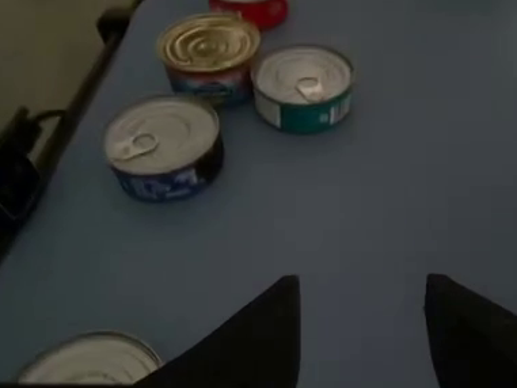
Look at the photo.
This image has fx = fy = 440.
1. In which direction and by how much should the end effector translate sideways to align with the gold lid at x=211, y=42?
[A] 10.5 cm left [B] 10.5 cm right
A
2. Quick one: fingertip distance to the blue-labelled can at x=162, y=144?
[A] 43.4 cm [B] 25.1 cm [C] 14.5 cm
B
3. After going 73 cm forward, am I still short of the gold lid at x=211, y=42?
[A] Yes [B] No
B
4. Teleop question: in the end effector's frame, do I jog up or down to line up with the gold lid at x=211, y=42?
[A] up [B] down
A
